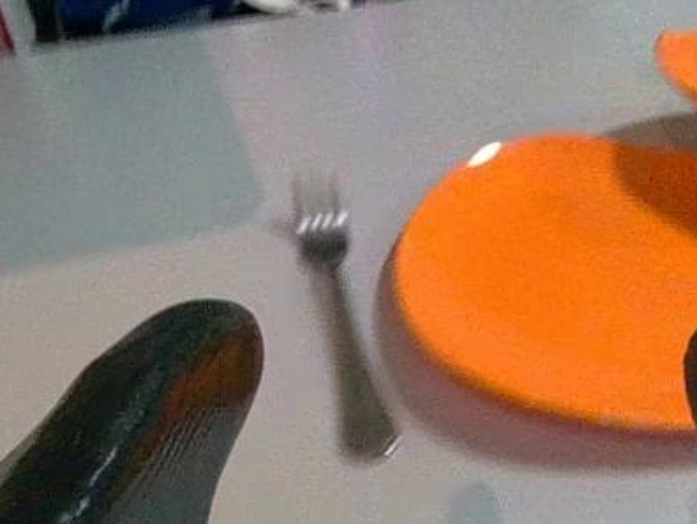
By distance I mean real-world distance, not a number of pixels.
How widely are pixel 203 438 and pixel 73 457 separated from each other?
0.021 metres

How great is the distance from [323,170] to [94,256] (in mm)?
138

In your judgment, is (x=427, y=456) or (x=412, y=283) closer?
(x=427, y=456)

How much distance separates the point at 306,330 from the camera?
305mm

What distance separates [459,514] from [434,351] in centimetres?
6.5

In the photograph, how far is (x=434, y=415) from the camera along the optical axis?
0.257 meters

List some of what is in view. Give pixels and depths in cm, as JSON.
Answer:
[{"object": "fork", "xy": [341, 313], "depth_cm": 31.2}]

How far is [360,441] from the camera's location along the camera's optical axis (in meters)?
0.251

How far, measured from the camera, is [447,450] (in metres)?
0.244

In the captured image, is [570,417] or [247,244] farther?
[247,244]

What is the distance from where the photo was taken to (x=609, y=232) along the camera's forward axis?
348 millimetres

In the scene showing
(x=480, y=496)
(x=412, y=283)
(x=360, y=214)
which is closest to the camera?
(x=480, y=496)

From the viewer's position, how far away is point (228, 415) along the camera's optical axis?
0.093 meters

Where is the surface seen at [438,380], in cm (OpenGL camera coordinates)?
(3.5, -4.5, -27.1)

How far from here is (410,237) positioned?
34.1 cm

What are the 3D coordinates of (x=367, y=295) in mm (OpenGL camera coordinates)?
(9, -15, -321)

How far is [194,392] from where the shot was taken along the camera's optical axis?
8.0 centimetres

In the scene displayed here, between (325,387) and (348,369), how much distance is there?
0.012m
